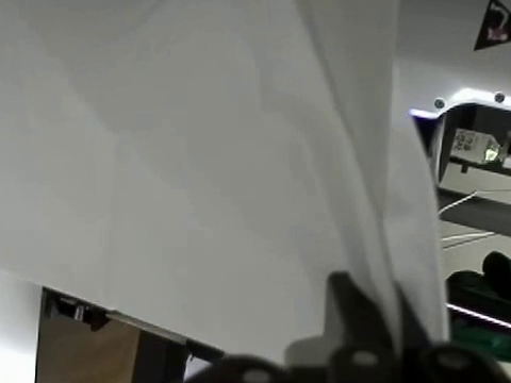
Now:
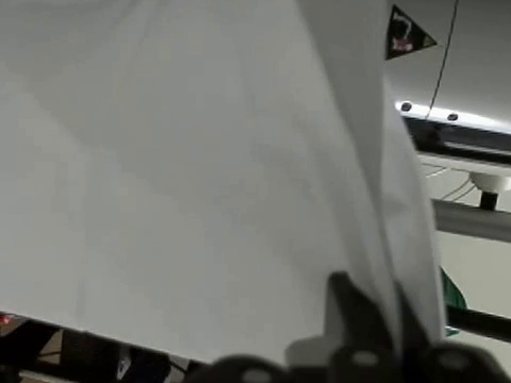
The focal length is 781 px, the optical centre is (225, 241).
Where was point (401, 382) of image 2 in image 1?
on the gripper
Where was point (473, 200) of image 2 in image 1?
out of view
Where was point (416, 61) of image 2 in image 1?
out of view
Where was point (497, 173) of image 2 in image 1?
out of view
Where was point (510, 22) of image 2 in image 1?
out of view
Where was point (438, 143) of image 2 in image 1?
out of view
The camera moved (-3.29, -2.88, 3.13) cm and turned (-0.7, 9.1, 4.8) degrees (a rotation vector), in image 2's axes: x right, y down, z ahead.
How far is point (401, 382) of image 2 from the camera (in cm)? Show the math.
Match in image 1: it moves with the camera, so can't triangulate
Estimated depth ≈ 12.7 cm
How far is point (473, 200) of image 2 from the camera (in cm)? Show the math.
Match in image 1: out of view, so can't triangulate
Estimated depth ≈ 152.3 cm
